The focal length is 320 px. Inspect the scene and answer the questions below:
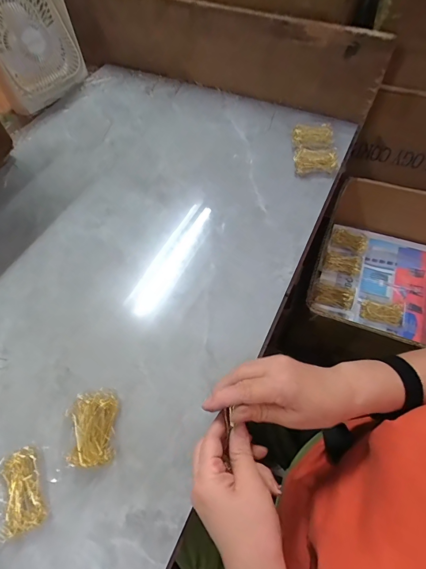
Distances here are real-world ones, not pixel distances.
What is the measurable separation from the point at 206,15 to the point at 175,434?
0.726 m

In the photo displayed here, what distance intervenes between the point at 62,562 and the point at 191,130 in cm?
66.3

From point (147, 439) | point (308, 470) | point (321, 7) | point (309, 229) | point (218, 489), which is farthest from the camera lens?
point (321, 7)

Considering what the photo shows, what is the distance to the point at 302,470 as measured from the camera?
40.7 cm

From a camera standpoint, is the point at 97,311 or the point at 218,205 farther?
the point at 218,205

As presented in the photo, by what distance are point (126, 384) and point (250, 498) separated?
183mm

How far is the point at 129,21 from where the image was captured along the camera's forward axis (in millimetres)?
677

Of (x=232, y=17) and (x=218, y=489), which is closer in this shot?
(x=218, y=489)

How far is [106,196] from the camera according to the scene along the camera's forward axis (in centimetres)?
53.7

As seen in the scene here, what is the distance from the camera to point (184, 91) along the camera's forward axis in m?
0.718

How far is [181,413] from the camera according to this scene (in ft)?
1.157

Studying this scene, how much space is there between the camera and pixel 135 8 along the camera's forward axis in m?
0.647

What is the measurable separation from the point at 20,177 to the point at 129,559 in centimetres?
59.3

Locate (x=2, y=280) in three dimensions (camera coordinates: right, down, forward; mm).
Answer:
(-299, -6, 453)

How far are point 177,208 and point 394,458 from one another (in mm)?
425

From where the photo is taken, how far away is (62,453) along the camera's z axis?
13.01 inches

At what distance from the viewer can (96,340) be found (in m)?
0.397

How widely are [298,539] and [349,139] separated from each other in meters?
0.623

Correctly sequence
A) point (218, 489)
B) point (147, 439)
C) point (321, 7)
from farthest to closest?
point (321, 7) → point (147, 439) → point (218, 489)

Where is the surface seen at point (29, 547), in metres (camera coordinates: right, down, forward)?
(-0.170, 0.244, 0.296)

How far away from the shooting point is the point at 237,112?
2.115ft

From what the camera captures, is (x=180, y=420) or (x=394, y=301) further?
(x=394, y=301)

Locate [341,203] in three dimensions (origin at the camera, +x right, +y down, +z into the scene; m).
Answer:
(0.280, -0.175, 0.691)
